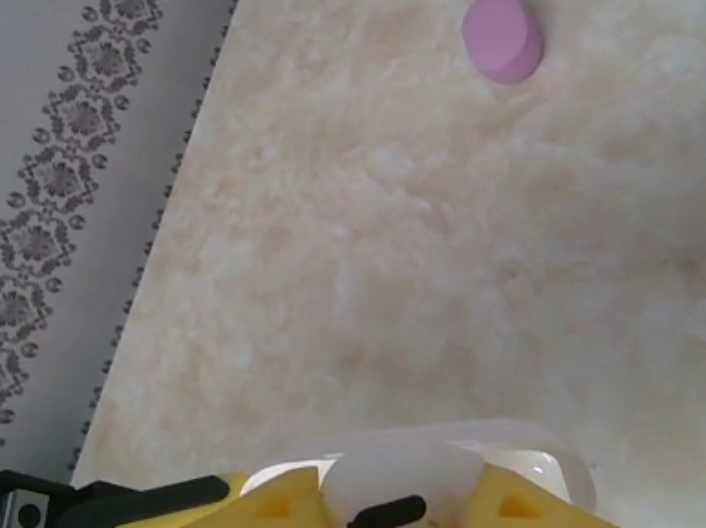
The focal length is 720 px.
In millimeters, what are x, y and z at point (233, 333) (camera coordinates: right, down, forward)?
(-87, 51, 534)

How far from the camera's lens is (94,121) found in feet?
2.200

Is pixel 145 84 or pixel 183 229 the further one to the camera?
pixel 145 84

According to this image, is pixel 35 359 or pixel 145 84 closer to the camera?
pixel 35 359

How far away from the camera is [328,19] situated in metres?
0.574

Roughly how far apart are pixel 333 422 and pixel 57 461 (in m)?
0.361

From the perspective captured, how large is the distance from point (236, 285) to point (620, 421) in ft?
1.025

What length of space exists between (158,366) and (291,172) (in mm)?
190

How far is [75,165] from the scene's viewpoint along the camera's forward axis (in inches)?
26.10

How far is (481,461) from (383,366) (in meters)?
0.344

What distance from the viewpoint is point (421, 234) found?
44.0 centimetres

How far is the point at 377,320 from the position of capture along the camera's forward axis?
444 millimetres

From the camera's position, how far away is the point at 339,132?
0.522m

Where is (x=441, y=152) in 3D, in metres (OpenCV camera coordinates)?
(0.056, -0.070, 0.450)

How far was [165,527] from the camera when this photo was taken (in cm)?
14.7

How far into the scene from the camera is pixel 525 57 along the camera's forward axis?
0.406 metres

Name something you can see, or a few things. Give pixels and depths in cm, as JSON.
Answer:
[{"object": "white earbud", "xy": [397, 499], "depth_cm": 8.5}]

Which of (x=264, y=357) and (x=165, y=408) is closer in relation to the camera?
(x=264, y=357)
